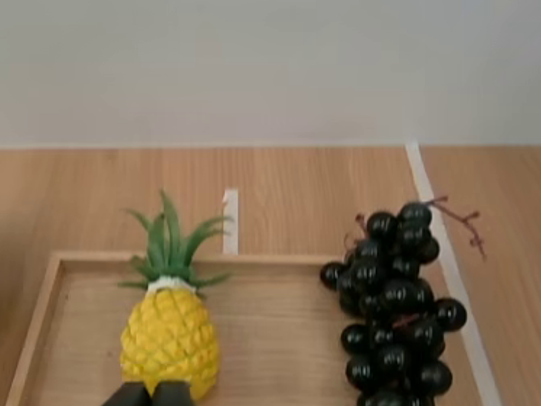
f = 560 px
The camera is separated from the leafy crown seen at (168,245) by 35.7 cm.
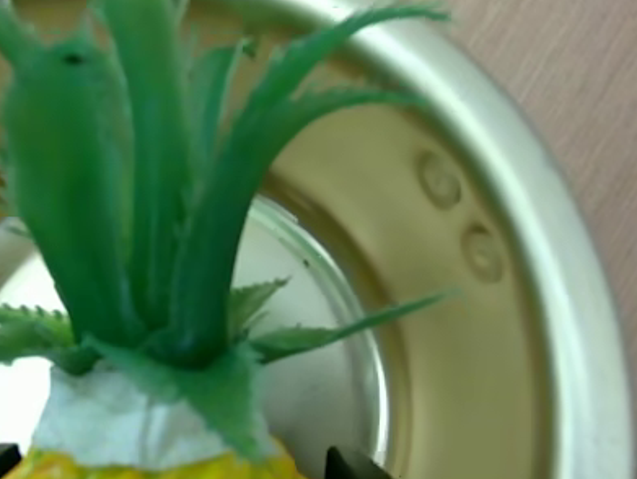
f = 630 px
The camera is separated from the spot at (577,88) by 19.1 cm.
